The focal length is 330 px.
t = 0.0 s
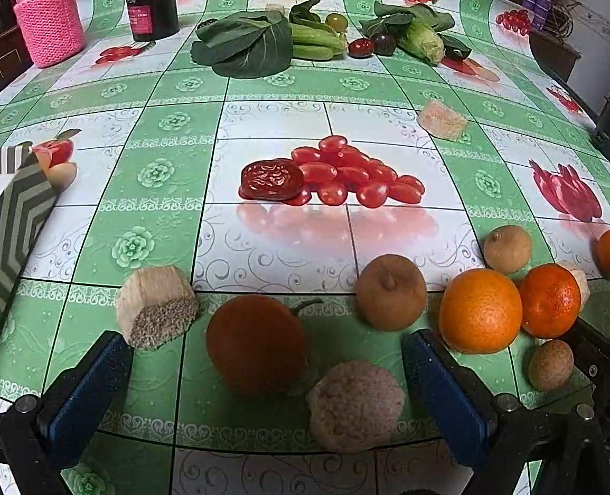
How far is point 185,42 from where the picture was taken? Around 10.7 inches
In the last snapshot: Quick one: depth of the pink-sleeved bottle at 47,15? Around 8.0 inches
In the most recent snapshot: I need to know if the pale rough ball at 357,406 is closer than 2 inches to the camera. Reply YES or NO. NO
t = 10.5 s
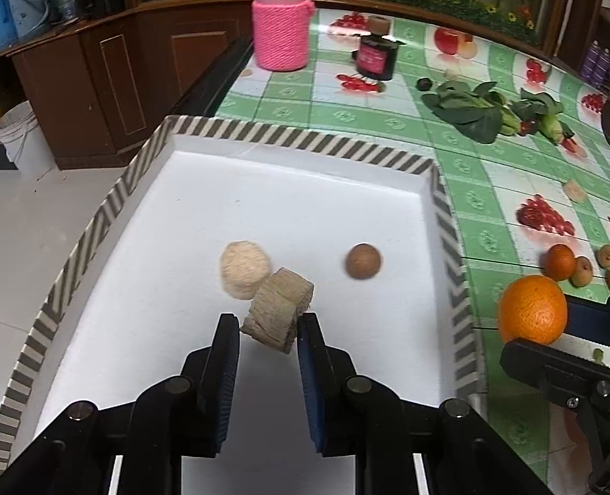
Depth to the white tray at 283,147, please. Around 9.8 inches
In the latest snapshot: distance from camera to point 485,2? Around 36.4 inches
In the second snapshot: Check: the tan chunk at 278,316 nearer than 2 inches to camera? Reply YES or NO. NO
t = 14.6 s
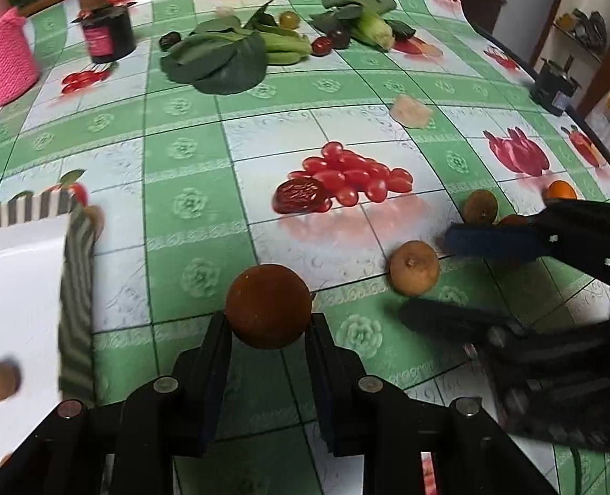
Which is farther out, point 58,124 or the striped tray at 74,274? Point 58,124
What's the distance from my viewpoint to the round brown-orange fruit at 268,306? Around 4.2 inches
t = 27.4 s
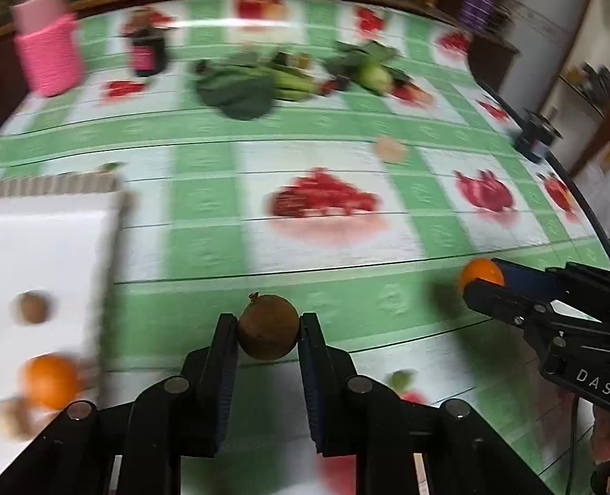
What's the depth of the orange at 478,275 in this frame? Around 6.8 inches
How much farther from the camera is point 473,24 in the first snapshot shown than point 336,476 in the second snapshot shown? 9.6 inches
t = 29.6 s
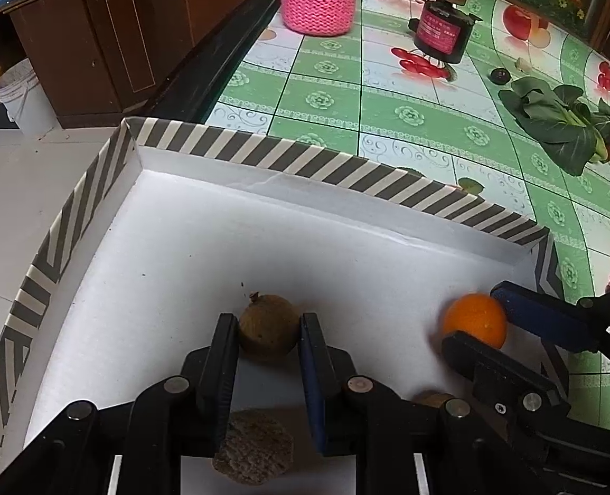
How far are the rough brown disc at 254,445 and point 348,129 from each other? Around 7.4 inches
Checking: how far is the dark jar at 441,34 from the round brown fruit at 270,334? Around 12.7 inches
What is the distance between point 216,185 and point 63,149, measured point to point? Around 58.9 inches
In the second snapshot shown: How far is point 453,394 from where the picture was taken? Around 6.0 inches
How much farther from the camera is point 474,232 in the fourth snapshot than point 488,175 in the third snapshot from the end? 2.0 inches
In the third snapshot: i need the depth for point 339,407 Around 3.0 inches
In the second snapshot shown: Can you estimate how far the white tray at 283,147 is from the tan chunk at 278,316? Around 6.9 inches
